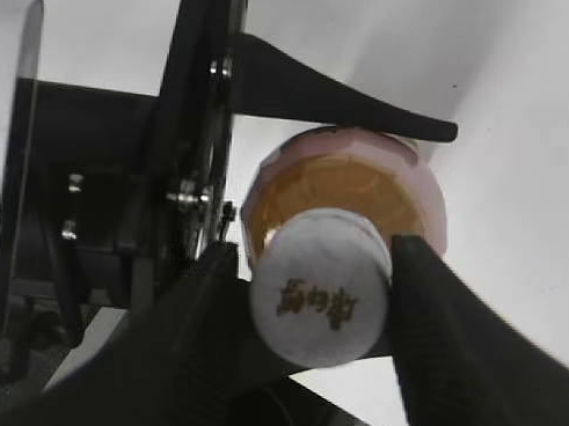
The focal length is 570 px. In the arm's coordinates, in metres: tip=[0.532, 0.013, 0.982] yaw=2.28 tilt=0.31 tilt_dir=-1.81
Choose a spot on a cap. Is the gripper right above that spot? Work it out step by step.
Cap: pixel (320, 301)
Spot straight below the gripper: (315, 282)
Error right in the image ~ 0.002 m
Error up in the image ~ 0.001 m
Image right, in the arm's axes = (cos(yaw), sin(yaw)) = (cos(2.28), sin(2.28)) = (-0.651, 0.759)
Image up, in the arm's axes = (-sin(yaw), cos(yaw)) = (-0.759, -0.651)
Move = error right * image right + error up * image up = 0.002 * (-0.651, 0.759) + 0.001 * (-0.759, -0.651) = (-0.002, 0.001) m
Target = tip + move = (0.532, 0.013) + (-0.002, 0.001) = (0.530, 0.014) m
Length of the move = sqrt((-0.002)**2 + 0.001**2) = 0.002 m
Lined up (within 0.02 m)? 0.002 < 0.02, so yes
